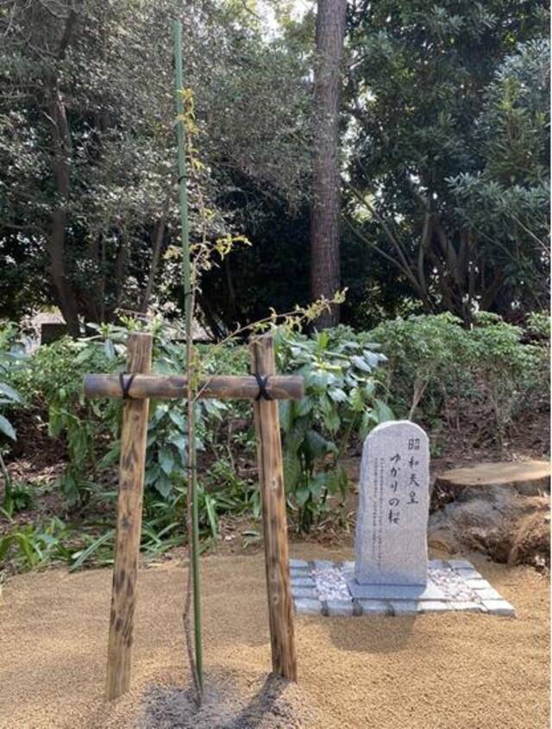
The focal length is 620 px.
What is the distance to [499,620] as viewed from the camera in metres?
2.62

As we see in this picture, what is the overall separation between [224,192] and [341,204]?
2879mm

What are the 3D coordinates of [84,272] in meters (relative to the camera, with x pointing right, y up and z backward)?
(-2.47, 1.19, -8.02)

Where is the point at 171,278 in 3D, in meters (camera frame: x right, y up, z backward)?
(-1.58, 1.29, -9.33)

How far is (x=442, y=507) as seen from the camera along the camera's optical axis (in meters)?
3.75

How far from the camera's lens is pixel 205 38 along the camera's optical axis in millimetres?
6711

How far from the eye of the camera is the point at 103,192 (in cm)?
659

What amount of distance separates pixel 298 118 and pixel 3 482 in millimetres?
5170

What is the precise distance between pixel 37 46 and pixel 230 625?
248 inches

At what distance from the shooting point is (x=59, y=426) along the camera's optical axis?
12.7 feet

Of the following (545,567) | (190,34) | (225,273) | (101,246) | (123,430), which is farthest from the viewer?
(225,273)

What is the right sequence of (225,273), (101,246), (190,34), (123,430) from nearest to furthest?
(123,430) < (190,34) < (101,246) < (225,273)

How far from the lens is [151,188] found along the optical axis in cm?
645

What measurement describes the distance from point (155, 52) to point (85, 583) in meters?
5.39

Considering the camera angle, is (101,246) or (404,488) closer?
(404,488)

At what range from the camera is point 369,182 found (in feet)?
30.6

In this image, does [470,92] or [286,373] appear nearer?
[286,373]

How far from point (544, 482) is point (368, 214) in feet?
23.2

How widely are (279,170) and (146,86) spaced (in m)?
1.76

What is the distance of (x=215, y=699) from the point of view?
1917 millimetres

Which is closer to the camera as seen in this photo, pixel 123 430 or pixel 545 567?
pixel 123 430

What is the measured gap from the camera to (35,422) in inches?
213

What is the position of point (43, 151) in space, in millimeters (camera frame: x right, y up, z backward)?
(-2664, 2446, -7109)
